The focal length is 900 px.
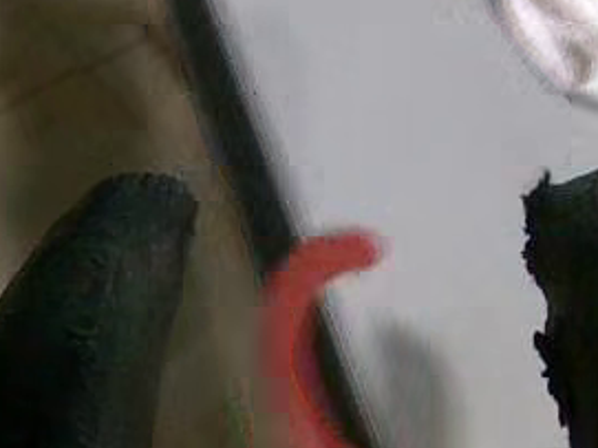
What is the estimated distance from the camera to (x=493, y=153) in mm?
227

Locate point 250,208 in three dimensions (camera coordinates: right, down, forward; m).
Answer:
(-0.010, -0.003, 0.178)

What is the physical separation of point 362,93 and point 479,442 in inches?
3.25

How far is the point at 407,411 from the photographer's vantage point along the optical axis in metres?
0.16

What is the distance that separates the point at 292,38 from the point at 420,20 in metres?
0.05

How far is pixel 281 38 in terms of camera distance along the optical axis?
0.20 metres

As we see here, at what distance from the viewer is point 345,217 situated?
17.9 cm

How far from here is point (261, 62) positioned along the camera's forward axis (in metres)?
0.19

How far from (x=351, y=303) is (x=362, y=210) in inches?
0.97

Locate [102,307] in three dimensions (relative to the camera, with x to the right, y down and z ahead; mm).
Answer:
(-16, 7, 74)

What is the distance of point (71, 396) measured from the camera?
6.6cm

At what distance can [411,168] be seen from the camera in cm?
20.2

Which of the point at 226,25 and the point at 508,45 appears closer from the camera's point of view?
the point at 226,25

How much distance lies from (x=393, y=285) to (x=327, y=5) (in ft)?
0.26

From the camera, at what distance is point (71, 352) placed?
0.07m

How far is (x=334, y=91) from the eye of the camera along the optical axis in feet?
0.66

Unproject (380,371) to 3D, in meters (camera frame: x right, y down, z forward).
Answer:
(0.014, 0.026, 0.162)

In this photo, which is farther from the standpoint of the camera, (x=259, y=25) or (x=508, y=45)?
(x=508, y=45)

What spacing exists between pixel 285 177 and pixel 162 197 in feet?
0.26
